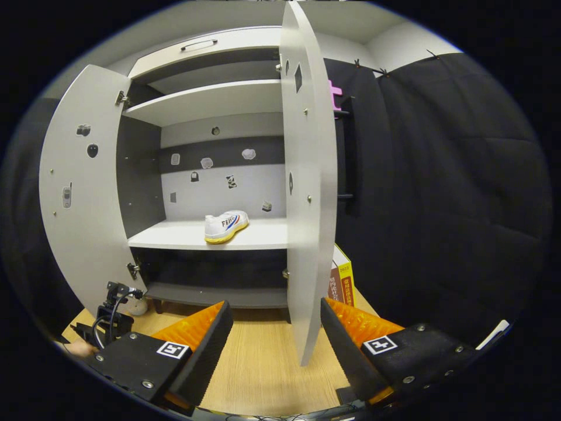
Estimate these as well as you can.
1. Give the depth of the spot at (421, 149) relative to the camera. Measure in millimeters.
689
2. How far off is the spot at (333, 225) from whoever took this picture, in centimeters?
15.4
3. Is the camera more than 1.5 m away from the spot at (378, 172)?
No.
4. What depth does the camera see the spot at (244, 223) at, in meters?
0.550
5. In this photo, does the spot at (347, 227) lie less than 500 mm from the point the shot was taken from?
No.
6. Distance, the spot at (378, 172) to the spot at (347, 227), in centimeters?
36.4
